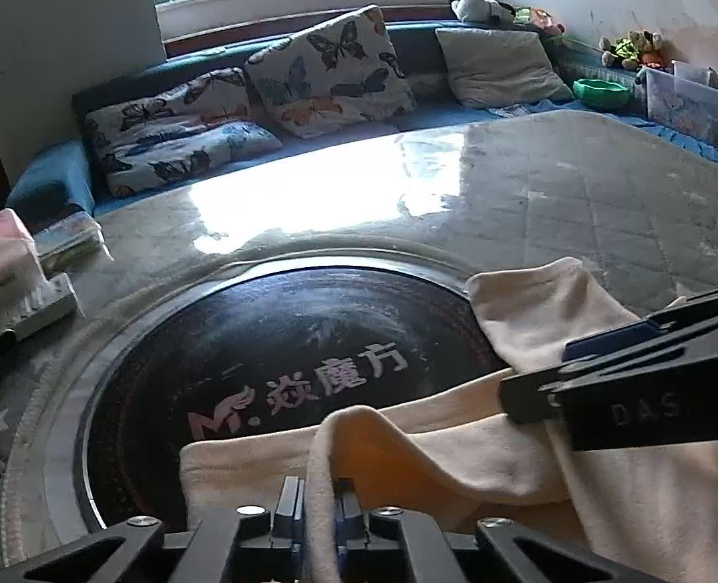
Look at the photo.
Quick one: the cream garment near [448, 467] or the dark round panel near [261, 367], which is farther out from the camera?
[A] the cream garment [B] the dark round panel
[B] the dark round panel
How far is the blue sofa near [47, 185] to the dark round panel near [261, 367]?
[A] 0.28 m [B] 0.73 m [C] 1.19 m [D] 0.45 m
[C] 1.19 m
which of the blue sofa near [47, 185] and the surface at [289, 420] does the camera see from farther away
[A] the blue sofa near [47, 185] [B] the surface at [289, 420]
[A] the blue sofa near [47, 185]
Say how far the surface at [541, 8] is from the cream garment near [448, 467].
[A] 3.09 m [B] 6.22 m [C] 4.39 m [D] 8.83 m
[A] 3.09 m
Of the two, the surface at [73, 250] and the surface at [473, 348], which one is farther back?
[A] the surface at [73, 250] [B] the surface at [473, 348]
[A] the surface at [73, 250]
Find the depth of the surface at [477, 97].
[A] 3.52 m [B] 2.06 m
[B] 2.06 m
Quick one: depth of the surface at [541, 8]?
[A] 4.89 m [B] 2.46 m [C] 0.63 m [D] 1.24 m
[B] 2.46 m
Which is farther out, the surface at [43, 575] or the surface at [508, 61]?
[A] the surface at [508, 61] [B] the surface at [43, 575]
[A] the surface at [508, 61]
